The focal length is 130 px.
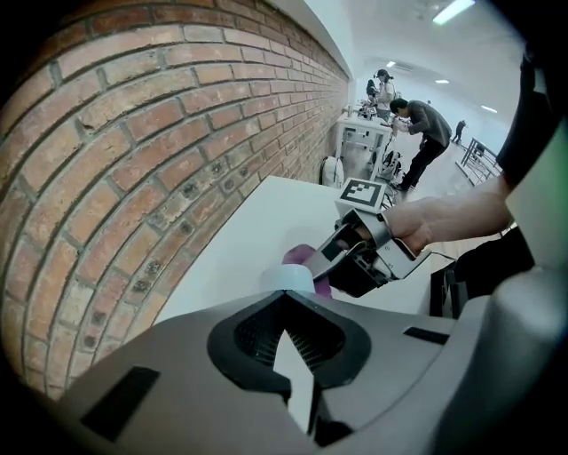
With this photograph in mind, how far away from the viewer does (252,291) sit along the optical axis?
0.952ft

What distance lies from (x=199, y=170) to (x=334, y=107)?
198.7 cm

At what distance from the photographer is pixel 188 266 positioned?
0.322m

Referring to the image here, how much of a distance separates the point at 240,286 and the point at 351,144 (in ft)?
11.613

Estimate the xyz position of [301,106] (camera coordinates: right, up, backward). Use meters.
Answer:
(0.108, 0.701, -0.624)

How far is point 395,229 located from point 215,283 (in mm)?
380

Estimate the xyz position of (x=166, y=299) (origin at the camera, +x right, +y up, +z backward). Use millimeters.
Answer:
(-310, -194, -266)

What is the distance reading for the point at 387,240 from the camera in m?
0.143

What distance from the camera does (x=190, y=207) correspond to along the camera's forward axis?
29.1 centimetres

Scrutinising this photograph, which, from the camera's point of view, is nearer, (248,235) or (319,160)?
(248,235)

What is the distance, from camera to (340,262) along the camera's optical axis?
0.160 meters

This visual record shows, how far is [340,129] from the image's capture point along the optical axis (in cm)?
136.3

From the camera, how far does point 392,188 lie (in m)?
1.769

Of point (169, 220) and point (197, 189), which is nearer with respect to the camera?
point (169, 220)

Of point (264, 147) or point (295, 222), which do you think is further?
point (264, 147)

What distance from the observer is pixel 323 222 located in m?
0.385

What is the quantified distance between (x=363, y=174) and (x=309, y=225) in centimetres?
216.6

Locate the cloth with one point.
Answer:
[303, 258]
